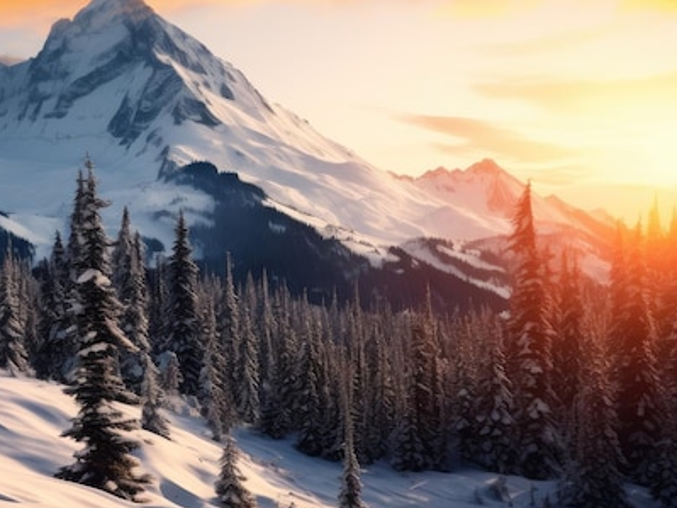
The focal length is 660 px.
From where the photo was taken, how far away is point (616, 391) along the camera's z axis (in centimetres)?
3940

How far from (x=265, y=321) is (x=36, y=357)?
2743 centimetres

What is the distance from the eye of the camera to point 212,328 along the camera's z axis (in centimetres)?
5137

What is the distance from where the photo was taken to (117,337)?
18225mm

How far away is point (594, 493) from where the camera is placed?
34.7 metres

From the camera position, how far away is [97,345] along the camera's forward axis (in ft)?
57.8

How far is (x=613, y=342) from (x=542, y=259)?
20.8ft

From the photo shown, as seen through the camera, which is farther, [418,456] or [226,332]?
[226,332]

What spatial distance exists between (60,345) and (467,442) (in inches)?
1183

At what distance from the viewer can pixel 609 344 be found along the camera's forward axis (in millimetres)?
42914

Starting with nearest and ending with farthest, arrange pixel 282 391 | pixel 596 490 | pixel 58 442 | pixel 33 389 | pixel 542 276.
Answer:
pixel 58 442 < pixel 33 389 < pixel 596 490 < pixel 542 276 < pixel 282 391

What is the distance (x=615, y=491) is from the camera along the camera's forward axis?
34.8 m

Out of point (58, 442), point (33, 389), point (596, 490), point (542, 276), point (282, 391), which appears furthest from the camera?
point (282, 391)

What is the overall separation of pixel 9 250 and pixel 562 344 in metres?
53.1

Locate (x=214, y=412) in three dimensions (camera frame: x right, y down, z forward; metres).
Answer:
(-7.19, 9.08, 38.21)

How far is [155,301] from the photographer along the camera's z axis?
197ft

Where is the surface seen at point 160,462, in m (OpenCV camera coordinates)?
(-5.71, 6.65, 21.06)

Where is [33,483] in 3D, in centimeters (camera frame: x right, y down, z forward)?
(-587, 441, 1245)

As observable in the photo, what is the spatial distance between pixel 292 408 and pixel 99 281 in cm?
4154

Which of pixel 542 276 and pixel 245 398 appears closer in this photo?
pixel 542 276

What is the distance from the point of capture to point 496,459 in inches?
1758

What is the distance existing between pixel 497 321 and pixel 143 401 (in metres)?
26.7

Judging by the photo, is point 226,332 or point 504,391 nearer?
point 504,391
